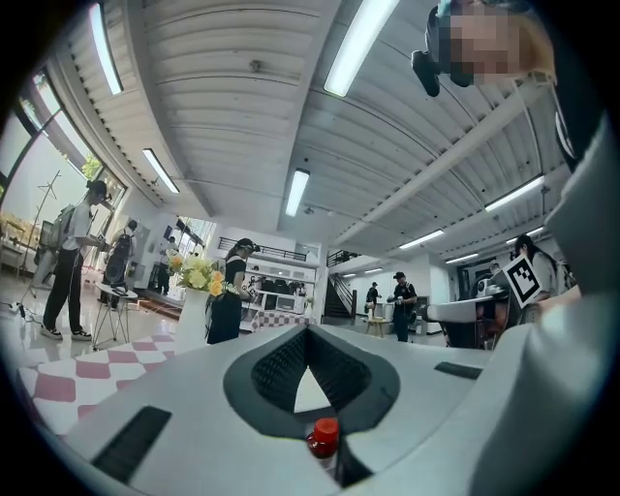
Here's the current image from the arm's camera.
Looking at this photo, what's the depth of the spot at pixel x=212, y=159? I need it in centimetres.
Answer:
~200.3 cm.
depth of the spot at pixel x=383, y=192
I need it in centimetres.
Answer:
~239.9 cm.
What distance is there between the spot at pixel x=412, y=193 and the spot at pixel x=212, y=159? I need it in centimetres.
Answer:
~337.8 cm.
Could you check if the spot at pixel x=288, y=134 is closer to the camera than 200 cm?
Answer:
Yes.
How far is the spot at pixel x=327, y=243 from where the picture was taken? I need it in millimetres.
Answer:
~4402 mm.
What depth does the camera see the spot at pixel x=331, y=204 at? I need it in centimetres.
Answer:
~300.2 cm.
